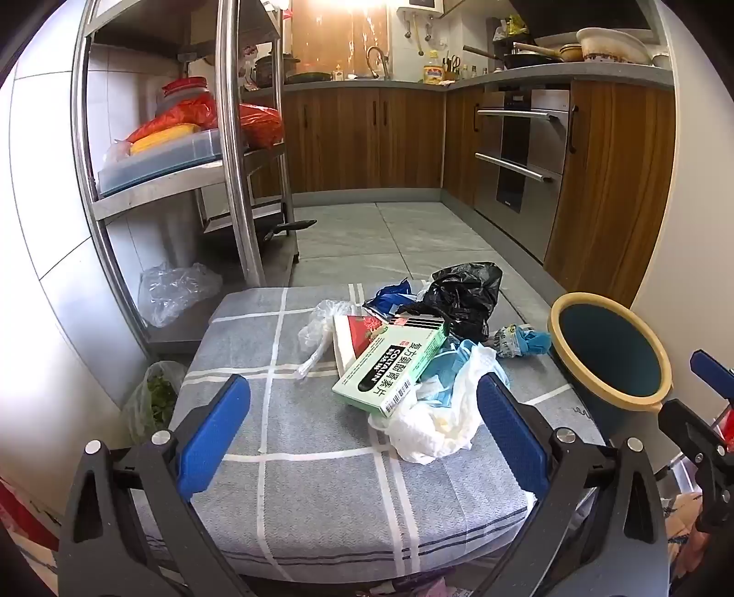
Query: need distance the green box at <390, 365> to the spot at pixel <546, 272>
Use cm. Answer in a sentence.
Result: The segment joining the green box at <390, 365> and the spot at pixel <546, 272> has a length of 81.2 centimeters.
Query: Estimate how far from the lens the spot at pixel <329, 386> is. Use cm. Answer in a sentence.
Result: In this image, the depth of the spot at pixel <329, 386> is roughly 32.1 centimeters.
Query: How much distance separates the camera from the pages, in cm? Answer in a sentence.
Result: I can't see the pages here.
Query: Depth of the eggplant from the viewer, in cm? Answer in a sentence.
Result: This photo doesn't show any eggplant.
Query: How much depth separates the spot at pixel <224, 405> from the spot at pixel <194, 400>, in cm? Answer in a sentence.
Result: How much farther the spot at pixel <194, 400> is than the spot at pixel <224, 405> from the camera: 19.9 centimeters.
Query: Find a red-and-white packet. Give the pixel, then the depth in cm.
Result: <356, 333>, 33.1 centimeters
